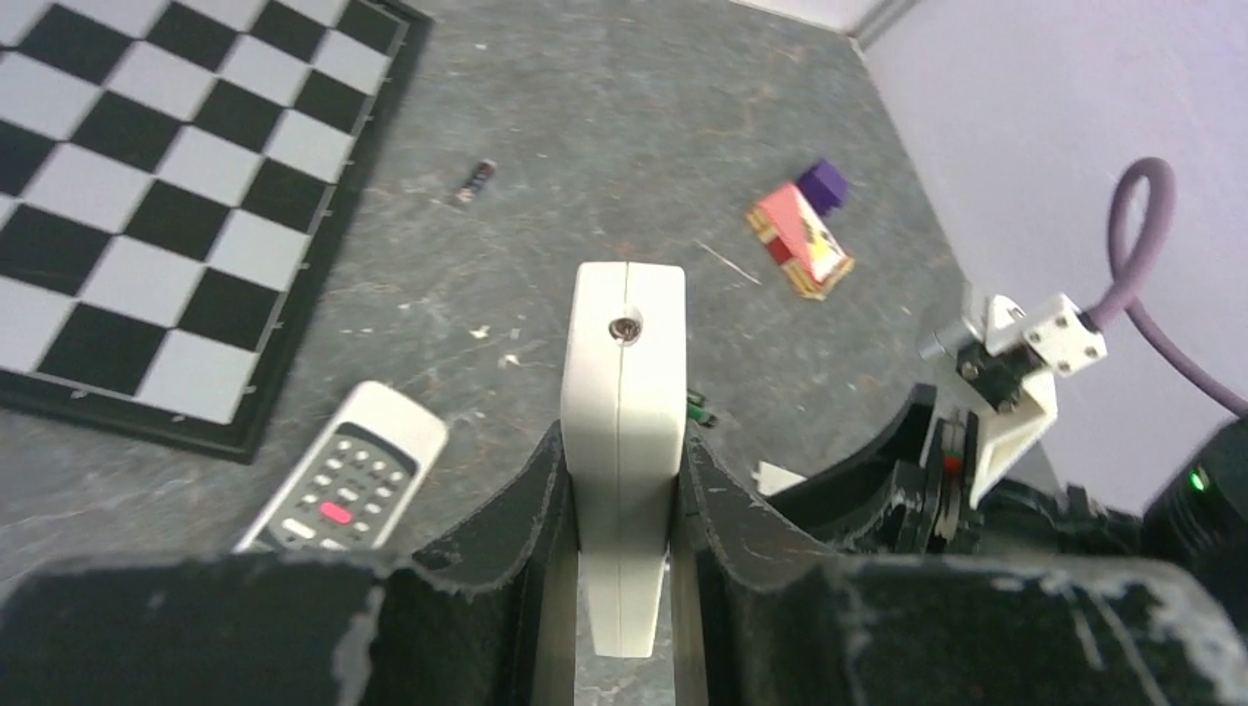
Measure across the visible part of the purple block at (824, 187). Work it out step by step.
True size ≈ 4.6 cm
Opposite edges: (809, 168), (839, 206)
Size in pixels = √((839 − 809)² + (206 − 168)²) = 48 px
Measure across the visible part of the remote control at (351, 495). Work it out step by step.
True size ≈ 5.4 cm
Opposite edges: (301, 457), (393, 526)
Size in pixels = √((393 − 301)² + (526 − 457)²) = 115 px
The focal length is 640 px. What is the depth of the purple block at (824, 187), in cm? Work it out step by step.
Depth = focal length × true size ÷ size in pixels = 640 × 4.6 ÷ 48 = 61.3 cm
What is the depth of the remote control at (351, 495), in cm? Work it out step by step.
Depth = focal length × true size ÷ size in pixels = 640 × 5.4 ÷ 115 = 30.1 cm
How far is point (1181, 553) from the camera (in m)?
0.207
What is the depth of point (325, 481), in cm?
29.8
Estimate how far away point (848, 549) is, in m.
0.268
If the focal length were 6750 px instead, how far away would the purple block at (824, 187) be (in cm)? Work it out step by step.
Depth = focal length × true size ÷ size in pixels = 6750 × 4.6 ÷ 48 = 646.9 cm
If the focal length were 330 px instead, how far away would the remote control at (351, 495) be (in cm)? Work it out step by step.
Depth = focal length × true size ÷ size in pixels = 330 × 5.4 ÷ 115 = 15.5 cm
